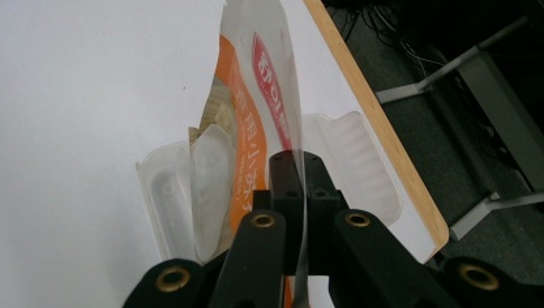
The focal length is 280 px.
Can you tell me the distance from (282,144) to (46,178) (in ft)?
0.822

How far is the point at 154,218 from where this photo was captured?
0.916ft

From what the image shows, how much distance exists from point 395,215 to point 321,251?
247 millimetres

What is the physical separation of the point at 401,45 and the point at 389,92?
43.5cm

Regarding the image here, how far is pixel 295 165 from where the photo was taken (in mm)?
98

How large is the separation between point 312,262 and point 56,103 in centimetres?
30.7

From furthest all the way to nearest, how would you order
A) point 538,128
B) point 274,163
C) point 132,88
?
point 538,128 > point 132,88 > point 274,163

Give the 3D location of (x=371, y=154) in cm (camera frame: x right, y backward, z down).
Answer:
(11.1, -31.9, 0.1)

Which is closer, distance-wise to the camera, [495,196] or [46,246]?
[46,246]

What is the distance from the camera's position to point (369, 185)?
0.327 meters

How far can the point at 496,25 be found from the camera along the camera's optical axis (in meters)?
1.539

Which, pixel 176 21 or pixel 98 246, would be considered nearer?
pixel 98 246

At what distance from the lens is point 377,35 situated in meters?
1.724

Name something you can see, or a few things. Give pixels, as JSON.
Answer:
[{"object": "pouch", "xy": [245, 128]}]

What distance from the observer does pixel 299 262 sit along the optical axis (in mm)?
80

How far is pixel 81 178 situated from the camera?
0.866 ft

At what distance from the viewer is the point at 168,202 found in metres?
0.290

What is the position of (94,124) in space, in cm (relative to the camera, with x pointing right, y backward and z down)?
(-18.0, -28.4, -3.0)
